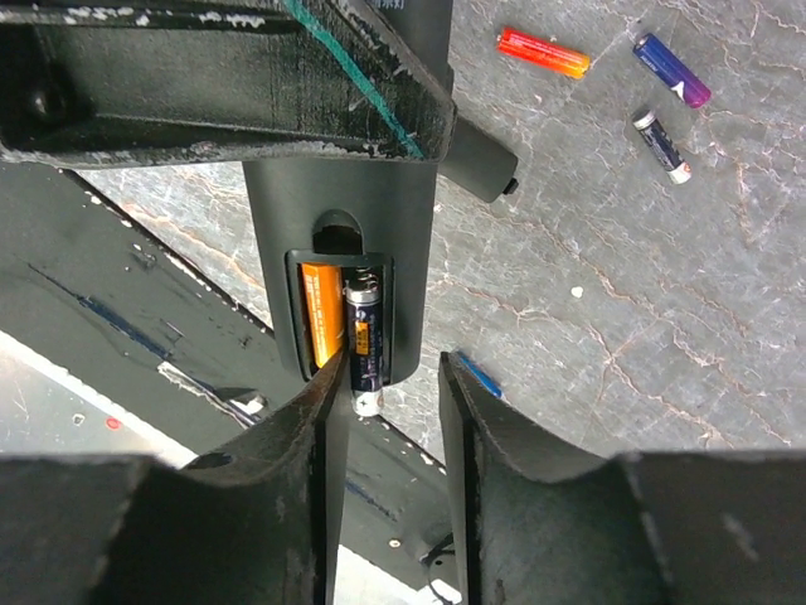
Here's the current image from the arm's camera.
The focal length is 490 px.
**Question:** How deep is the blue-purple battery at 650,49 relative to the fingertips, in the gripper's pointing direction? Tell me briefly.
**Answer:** 14.8 centimetres in the pointing direction.

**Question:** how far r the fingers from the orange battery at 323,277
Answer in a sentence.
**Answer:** It's 3.8 centimetres.

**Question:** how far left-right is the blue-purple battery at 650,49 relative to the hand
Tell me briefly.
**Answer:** Should be 11.8 centimetres to the right.

